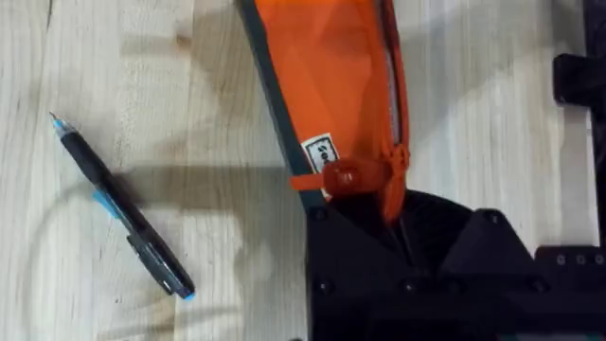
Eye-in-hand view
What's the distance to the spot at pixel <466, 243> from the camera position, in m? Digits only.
0.14
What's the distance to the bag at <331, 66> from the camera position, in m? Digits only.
0.19
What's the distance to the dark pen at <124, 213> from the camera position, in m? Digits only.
0.22
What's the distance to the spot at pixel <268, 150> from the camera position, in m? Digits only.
0.25
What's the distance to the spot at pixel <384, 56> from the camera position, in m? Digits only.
0.17
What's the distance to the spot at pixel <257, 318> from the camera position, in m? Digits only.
0.24
